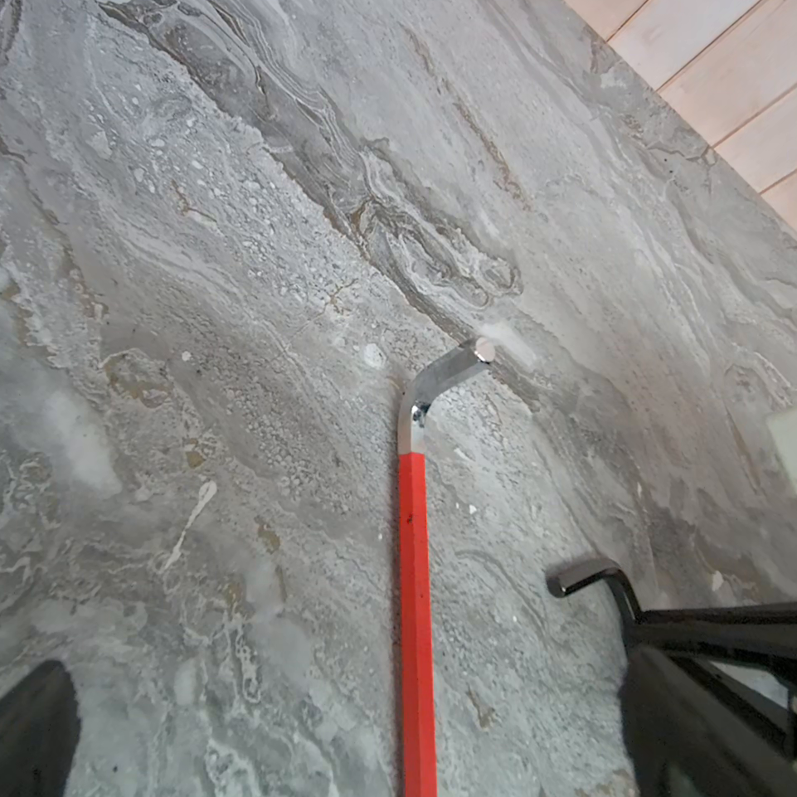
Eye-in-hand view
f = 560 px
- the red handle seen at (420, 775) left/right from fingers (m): right by 0.024
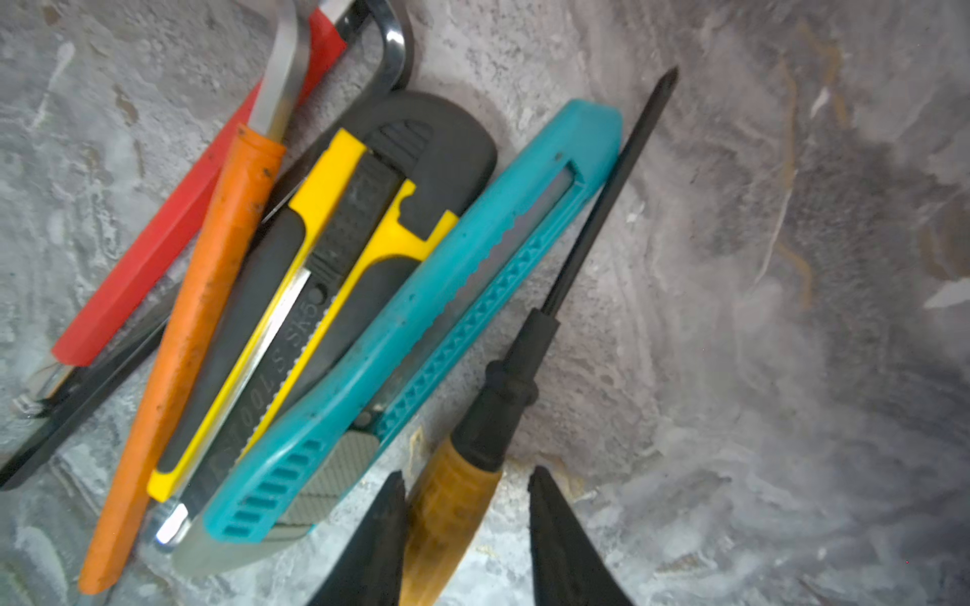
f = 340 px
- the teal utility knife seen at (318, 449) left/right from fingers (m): left by 0.036
